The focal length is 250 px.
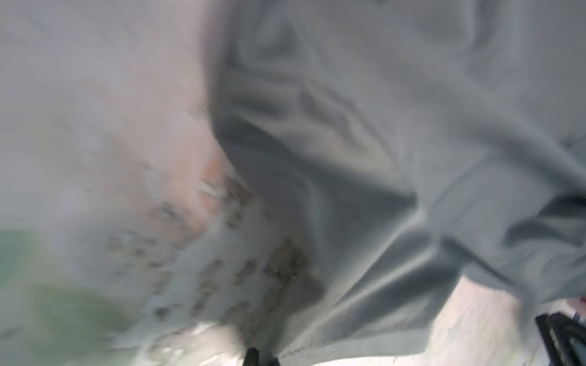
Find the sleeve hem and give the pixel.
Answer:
[356, 341]

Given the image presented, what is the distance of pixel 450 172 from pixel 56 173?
0.17 metres

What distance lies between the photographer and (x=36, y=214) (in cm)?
6.1

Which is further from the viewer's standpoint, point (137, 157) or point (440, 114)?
point (440, 114)

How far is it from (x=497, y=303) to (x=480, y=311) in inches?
1.54

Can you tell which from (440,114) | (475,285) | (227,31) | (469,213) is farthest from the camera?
(475,285)

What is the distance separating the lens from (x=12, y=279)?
0.06m

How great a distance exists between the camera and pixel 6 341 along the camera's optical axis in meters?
0.06

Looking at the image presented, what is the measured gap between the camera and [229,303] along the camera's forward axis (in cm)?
10.1

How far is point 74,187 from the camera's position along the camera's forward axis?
0.07 meters

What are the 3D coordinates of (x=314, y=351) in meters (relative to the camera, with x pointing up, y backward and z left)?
(-0.087, -0.132, -0.011)

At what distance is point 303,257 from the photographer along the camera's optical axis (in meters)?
0.12

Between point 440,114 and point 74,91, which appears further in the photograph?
point 440,114

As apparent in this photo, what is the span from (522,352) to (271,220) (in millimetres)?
520

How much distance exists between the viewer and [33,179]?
6.0 centimetres

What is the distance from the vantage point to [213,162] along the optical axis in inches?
3.50

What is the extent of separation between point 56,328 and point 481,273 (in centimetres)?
28.5

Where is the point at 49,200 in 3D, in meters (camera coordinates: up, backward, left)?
(-0.004, -0.063, 0.070)
